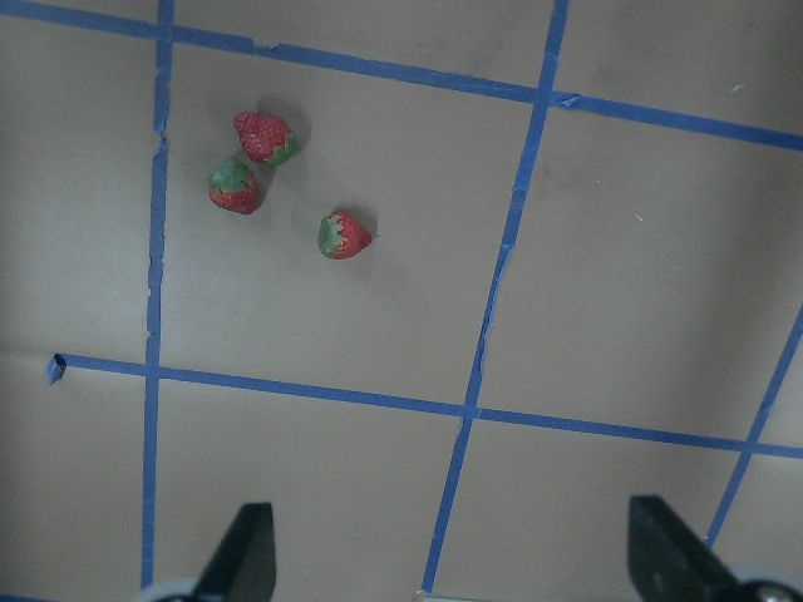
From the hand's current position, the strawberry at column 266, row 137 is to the left.
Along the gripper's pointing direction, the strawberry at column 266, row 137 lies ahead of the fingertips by 8 inches.
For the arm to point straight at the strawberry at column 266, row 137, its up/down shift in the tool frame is 5 inches up.
